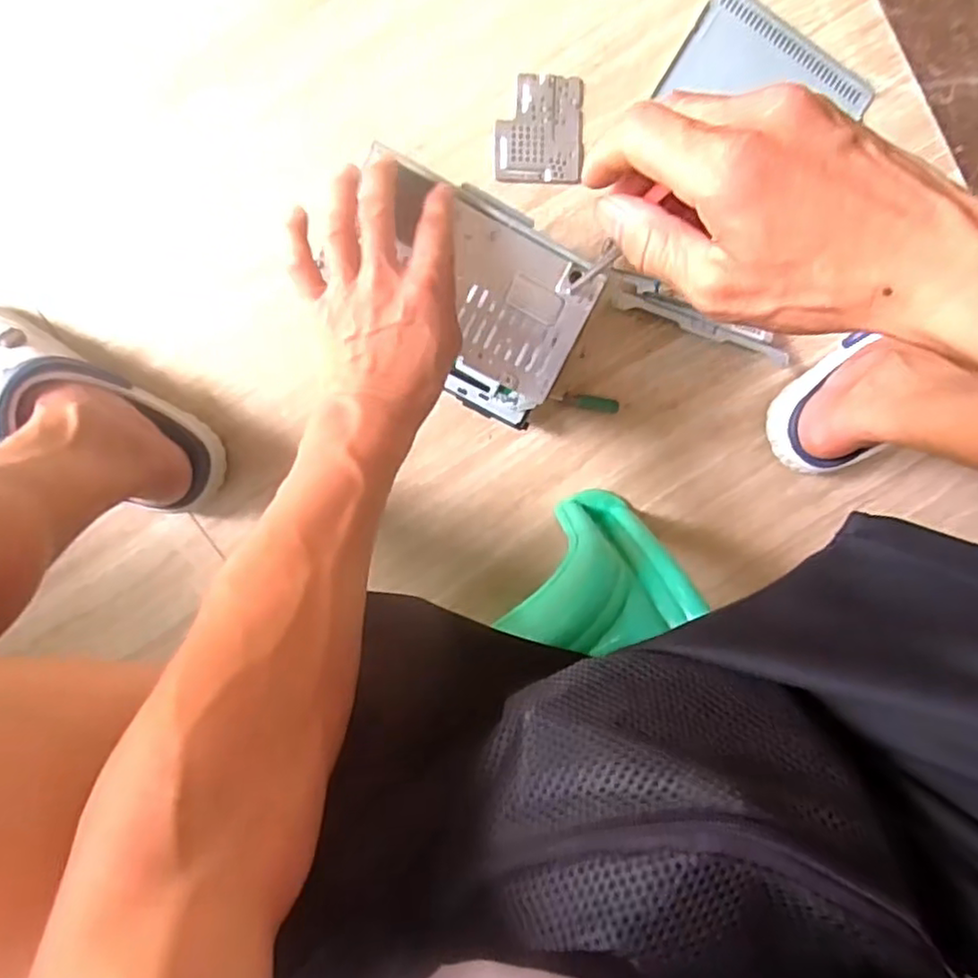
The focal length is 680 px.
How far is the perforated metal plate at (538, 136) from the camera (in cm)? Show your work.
Edge pixels: (538, 74), (538, 184)
Physical span ≈ 9.7 cm
Span in the image = 184 − 74 = 110 px
Distance from the camera = focal length × physical span ÷ span in the image = 680 × 9.7 ÷ 110 = 60.0 cm
